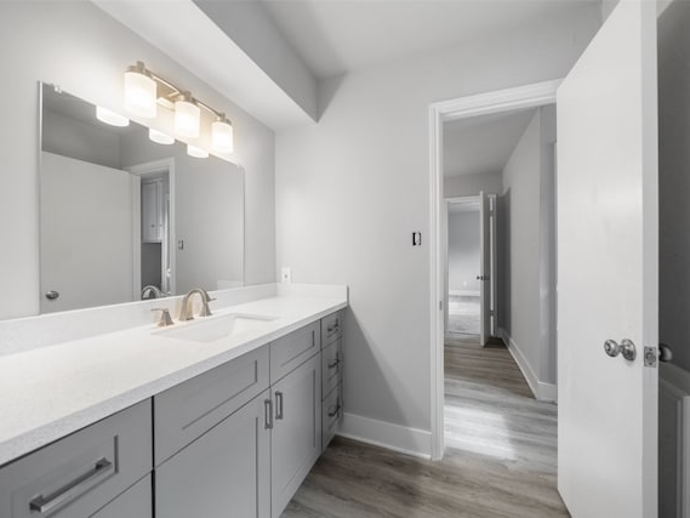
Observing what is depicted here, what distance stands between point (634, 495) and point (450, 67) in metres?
2.04

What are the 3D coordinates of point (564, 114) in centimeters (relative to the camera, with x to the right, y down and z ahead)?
(103, -67, 137)

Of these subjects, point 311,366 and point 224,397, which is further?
point 311,366

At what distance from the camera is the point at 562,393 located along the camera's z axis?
1.45 meters

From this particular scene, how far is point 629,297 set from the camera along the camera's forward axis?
36.3 inches

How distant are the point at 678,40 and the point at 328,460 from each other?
2.37 m

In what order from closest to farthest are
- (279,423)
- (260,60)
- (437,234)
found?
(279,423), (260,60), (437,234)

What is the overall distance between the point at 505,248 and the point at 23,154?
4.56 m

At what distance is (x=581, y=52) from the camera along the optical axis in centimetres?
149

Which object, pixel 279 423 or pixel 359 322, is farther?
pixel 359 322

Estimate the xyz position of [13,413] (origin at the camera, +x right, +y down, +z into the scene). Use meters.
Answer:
(-0.64, 0.30, 0.57)

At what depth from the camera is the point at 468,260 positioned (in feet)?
28.0

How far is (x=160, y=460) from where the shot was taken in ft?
2.50

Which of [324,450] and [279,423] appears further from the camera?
[324,450]

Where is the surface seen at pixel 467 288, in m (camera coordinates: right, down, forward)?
(3.56, 0.85, 8.54)

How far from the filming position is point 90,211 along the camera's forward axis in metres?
1.14

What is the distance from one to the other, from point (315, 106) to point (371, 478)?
7.58ft

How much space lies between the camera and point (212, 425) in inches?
36.1

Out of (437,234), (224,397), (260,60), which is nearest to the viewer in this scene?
(224,397)

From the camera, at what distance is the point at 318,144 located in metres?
2.06

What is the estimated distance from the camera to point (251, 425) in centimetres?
108

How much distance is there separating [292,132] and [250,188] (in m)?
0.54

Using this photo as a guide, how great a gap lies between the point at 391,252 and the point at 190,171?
1.23 m
